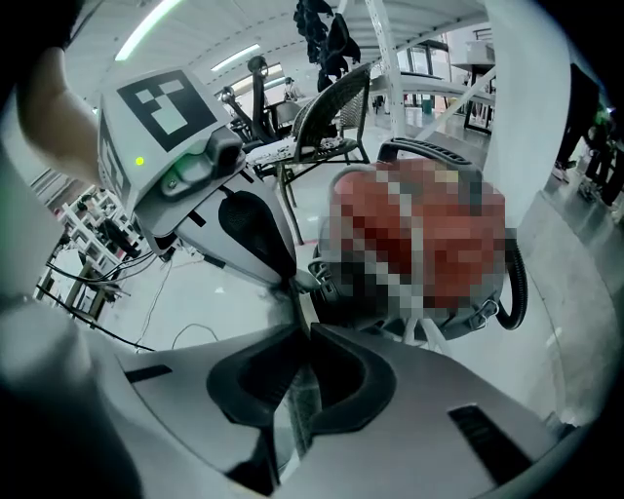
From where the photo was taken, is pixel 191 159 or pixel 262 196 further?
pixel 262 196

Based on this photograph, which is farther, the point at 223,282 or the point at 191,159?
the point at 223,282

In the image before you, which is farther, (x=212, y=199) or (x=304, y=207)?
(x=304, y=207)

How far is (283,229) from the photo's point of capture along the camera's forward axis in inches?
6.08

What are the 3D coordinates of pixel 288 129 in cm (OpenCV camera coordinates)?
(-23.6, -127.9, 128.6)

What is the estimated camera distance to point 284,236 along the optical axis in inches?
6.03

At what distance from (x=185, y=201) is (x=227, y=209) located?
4.3cm

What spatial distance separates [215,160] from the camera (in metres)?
0.092

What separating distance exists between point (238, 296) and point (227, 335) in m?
0.183

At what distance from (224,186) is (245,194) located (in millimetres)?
21

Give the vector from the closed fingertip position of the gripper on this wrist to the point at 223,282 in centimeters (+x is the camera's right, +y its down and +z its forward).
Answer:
(-46.2, 12.0, 61.4)

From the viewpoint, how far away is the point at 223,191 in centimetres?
11.6

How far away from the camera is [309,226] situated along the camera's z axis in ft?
2.674

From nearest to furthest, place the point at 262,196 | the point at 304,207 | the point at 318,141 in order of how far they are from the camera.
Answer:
the point at 262,196
the point at 318,141
the point at 304,207

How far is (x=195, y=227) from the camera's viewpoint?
9.3 cm

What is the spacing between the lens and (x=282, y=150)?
414 millimetres

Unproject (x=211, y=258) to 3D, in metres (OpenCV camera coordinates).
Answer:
(-0.080, 0.007, 0.105)

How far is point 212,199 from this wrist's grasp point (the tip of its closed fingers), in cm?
12.1

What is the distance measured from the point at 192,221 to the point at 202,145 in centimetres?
5.8

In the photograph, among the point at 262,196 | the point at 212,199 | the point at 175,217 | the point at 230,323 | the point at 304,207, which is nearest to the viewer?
the point at 175,217

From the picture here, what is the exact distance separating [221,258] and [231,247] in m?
0.012

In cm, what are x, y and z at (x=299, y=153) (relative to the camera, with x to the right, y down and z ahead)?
(-3.4, -31.3, 42.5)

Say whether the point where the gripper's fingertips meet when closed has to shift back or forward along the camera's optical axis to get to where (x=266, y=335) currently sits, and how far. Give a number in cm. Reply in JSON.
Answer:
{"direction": "back", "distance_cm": 2.1}

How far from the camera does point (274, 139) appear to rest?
3.357ft

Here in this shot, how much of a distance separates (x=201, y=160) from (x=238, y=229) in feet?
0.236

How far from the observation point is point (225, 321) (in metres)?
0.570

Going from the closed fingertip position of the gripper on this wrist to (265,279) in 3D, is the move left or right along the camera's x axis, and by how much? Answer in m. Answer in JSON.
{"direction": "left", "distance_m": 0.033}
